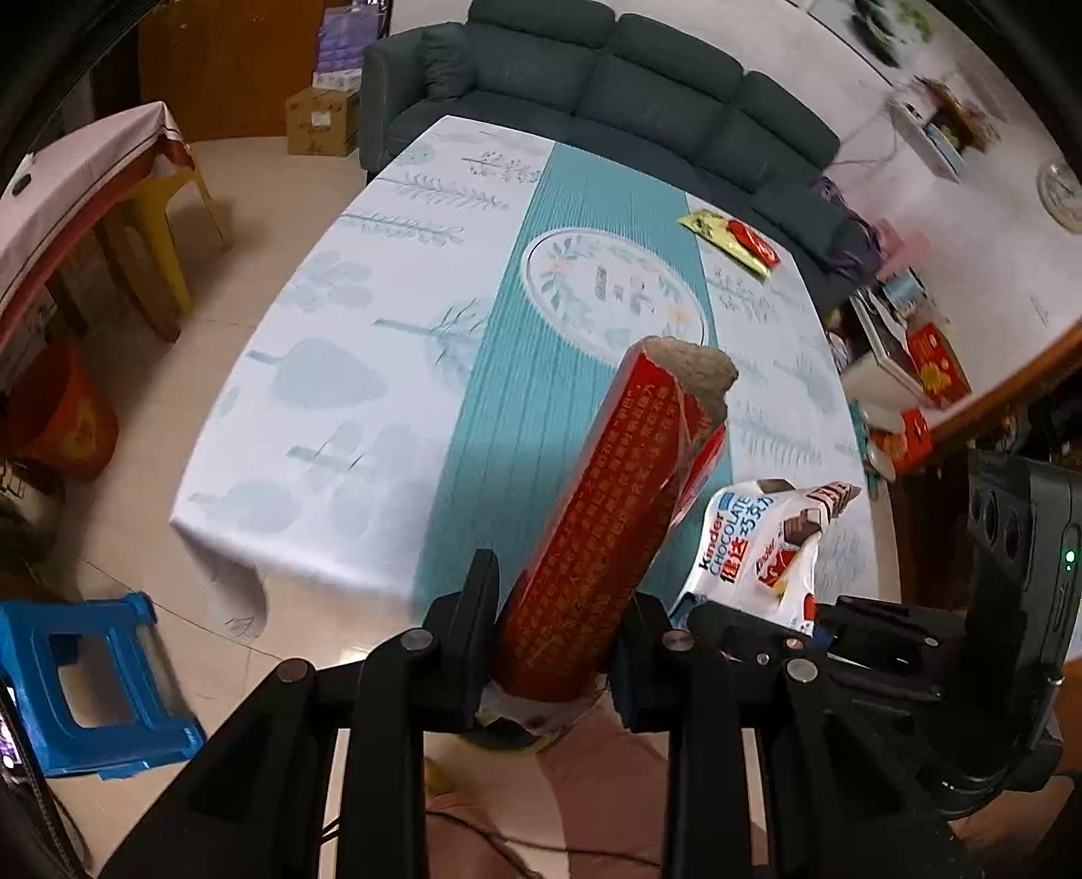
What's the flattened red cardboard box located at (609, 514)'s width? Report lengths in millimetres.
Something like 22 mm.
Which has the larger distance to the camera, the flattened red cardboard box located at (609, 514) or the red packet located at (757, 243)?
That would be the red packet.
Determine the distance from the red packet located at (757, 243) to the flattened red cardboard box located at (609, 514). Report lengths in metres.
It's about 0.617 m.
